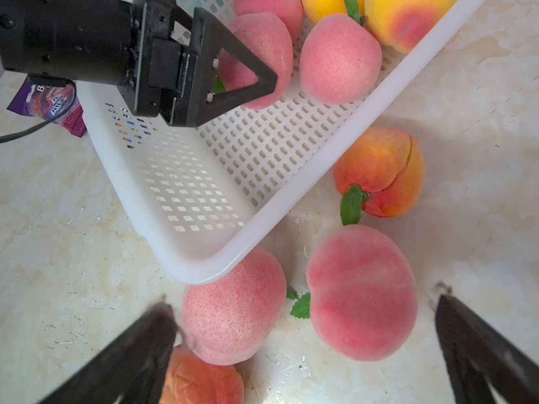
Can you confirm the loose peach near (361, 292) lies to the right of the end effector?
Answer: Yes
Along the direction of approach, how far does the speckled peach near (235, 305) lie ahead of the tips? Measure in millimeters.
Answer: 62 millimeters
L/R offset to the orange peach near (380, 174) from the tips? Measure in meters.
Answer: Right: 0.055 meters
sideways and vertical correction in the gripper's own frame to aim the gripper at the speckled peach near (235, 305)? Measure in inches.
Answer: Left: 1.9 inches and down: 3.0 inches
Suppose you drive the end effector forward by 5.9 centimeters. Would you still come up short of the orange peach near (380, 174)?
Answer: Yes
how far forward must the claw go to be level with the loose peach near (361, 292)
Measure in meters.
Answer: 0.056 meters
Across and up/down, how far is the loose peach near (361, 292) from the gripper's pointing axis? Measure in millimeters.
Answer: Right: 35 millimeters and down: 57 millimeters
